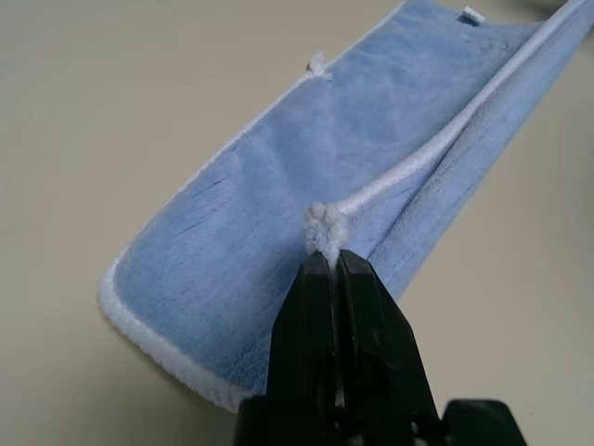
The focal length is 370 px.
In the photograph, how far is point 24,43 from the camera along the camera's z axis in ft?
0.81

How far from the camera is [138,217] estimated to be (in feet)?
0.62

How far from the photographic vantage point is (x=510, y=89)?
23.9 centimetres

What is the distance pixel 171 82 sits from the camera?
246 millimetres

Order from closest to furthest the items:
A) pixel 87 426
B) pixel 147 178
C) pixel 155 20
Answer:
pixel 87 426
pixel 147 178
pixel 155 20

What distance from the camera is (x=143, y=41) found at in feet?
0.87

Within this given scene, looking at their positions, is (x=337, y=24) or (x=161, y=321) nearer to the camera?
(x=161, y=321)

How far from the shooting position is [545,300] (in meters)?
0.20

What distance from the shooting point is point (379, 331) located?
0.08 meters

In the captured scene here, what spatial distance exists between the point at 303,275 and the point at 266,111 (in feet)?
0.55

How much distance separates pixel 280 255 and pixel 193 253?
3.9 cm

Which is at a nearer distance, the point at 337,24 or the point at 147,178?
the point at 147,178

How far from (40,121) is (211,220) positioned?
132mm

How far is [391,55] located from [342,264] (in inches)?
8.32

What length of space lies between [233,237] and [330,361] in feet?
0.34

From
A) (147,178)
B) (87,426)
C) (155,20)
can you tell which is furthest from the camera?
(155,20)

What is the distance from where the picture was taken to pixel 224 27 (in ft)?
0.95

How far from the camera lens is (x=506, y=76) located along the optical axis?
0.24m

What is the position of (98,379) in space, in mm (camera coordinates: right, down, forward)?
(-81, 63, 147)

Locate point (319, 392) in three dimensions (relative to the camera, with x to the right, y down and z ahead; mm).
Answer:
(4, 33, 73)

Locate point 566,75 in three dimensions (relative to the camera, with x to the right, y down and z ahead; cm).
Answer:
(24.6, -13.7, 33.1)

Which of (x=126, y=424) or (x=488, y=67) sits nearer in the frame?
(x=126, y=424)

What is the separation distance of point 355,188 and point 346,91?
3.06 inches
